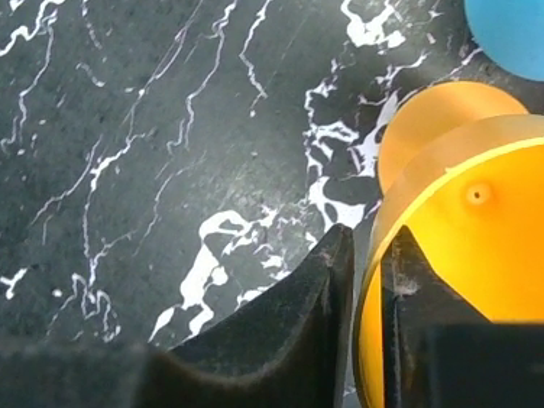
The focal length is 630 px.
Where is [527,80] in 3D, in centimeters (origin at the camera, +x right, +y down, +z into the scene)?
(11.2, -5.4, 25.9)

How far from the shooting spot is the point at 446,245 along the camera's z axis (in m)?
0.199

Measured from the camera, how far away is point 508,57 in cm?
25.7

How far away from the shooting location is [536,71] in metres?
0.256

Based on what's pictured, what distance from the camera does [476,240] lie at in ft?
0.646

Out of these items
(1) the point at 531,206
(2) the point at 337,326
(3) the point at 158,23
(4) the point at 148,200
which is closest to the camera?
(2) the point at 337,326

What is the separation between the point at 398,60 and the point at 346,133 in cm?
4.0

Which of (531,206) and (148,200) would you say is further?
(148,200)

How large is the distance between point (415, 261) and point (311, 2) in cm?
17.9

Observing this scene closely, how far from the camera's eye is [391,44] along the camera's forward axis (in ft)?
0.864

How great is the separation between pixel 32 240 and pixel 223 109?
0.105m

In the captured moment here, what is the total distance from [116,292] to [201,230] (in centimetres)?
5.0

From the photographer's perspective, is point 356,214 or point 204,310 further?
point 204,310

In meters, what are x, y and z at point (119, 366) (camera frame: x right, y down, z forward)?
(-0.009, 0.009, 0.040)

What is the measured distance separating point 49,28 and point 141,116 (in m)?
0.051

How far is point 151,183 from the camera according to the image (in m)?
0.293

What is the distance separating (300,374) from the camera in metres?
0.086

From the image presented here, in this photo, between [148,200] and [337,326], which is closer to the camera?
[337,326]

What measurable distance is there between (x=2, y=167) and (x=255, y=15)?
5.09 inches

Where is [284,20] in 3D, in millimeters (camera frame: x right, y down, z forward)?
(6, -78, 267)

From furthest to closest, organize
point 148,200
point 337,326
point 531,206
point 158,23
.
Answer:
point 148,200, point 158,23, point 531,206, point 337,326

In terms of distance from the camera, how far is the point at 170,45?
0.276m

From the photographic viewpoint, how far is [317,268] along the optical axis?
0.112 m
